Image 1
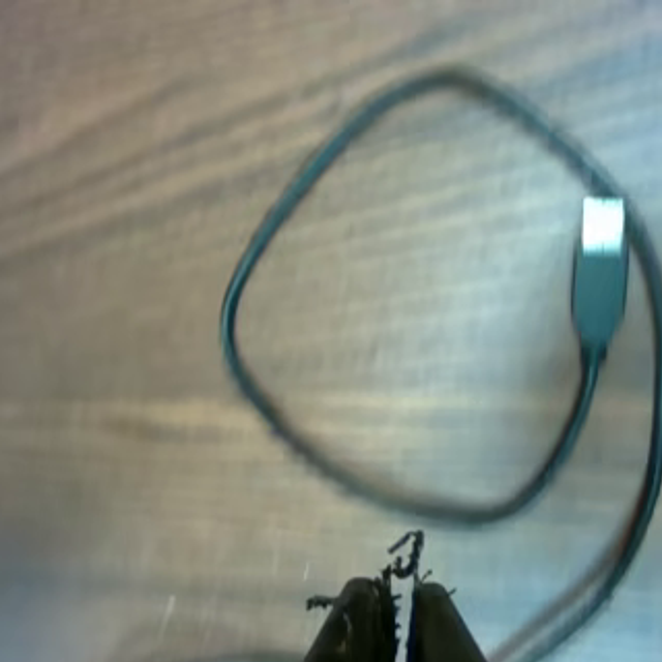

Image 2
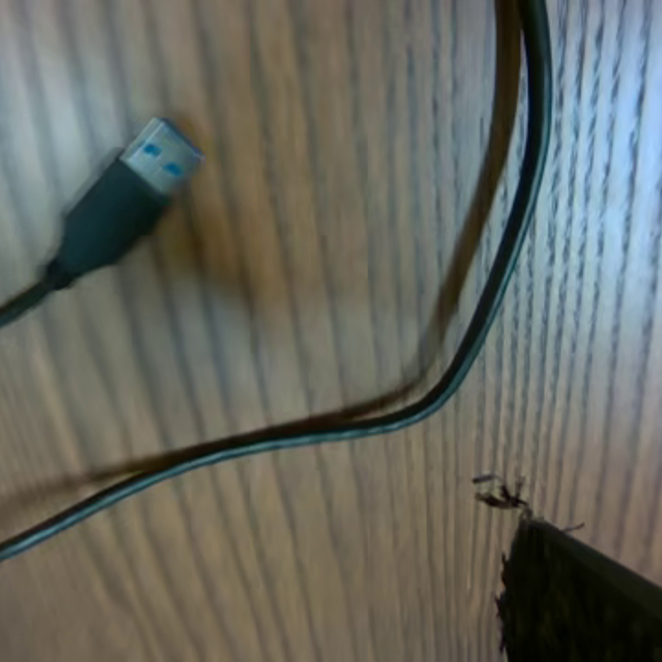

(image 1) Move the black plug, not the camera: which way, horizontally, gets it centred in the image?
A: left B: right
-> A
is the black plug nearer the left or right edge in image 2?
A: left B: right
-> A
